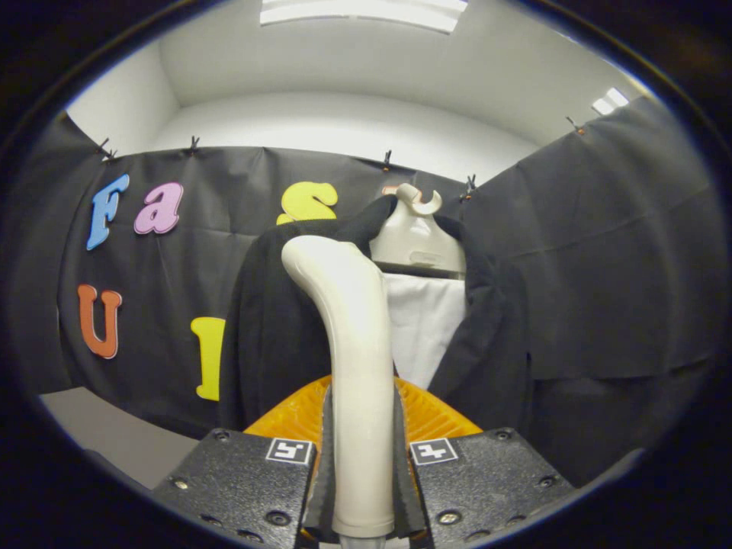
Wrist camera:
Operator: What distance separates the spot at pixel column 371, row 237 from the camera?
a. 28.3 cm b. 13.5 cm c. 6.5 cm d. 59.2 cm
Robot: a
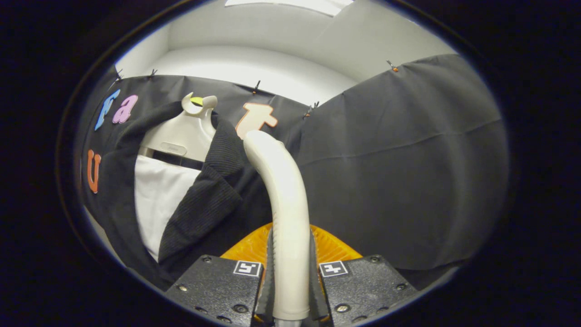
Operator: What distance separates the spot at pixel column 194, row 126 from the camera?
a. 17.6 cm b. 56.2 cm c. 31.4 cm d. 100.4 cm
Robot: a
